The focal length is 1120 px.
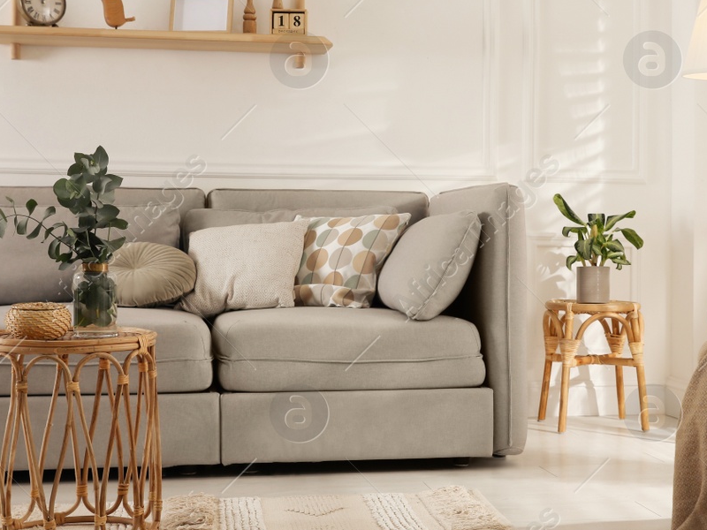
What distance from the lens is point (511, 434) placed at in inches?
133

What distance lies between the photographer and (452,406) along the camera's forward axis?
3.35 meters

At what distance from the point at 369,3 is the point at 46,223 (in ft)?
4.84

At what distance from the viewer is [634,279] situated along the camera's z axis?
438cm

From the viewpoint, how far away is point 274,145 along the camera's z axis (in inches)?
168

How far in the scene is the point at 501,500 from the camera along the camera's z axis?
298cm

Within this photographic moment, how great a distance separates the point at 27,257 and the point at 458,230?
4.50 ft

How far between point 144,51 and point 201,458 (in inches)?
65.3

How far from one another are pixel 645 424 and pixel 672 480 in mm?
875

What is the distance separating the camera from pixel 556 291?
170 inches

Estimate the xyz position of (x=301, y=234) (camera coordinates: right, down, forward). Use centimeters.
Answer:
(-17, -10, 372)

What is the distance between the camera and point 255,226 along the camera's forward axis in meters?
3.69

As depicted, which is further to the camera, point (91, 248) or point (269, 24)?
point (269, 24)

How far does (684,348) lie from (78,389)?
103 inches

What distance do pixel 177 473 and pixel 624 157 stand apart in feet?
7.05

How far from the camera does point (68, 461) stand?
3.22m

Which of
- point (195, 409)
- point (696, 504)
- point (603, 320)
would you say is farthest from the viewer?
point (603, 320)

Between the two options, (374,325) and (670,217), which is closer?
(374,325)

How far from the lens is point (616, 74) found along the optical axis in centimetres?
437

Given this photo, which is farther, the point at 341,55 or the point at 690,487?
the point at 341,55

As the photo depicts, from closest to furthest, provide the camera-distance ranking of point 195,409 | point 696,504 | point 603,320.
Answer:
1. point 696,504
2. point 195,409
3. point 603,320

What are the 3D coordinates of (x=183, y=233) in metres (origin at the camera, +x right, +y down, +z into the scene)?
(-0.58, -0.11, 3.94)

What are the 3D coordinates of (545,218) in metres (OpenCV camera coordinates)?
(0.75, -0.18, 4.31)
